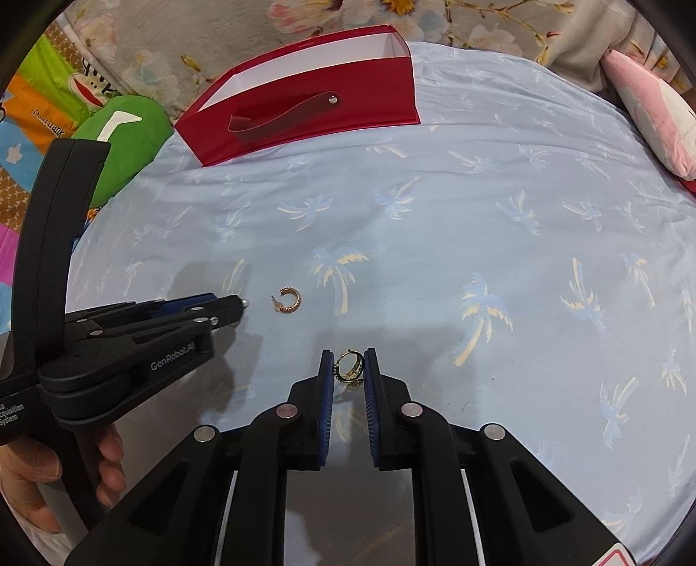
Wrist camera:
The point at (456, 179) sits 21.3 centimetres from the camera.
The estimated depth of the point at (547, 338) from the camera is 13.2 centimetres.
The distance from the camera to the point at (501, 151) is 22.6 centimetres.
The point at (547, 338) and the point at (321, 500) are 16.2 centimetres apart.
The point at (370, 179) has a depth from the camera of 23.1 centimetres.
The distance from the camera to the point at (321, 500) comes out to 11.4 centimetres.
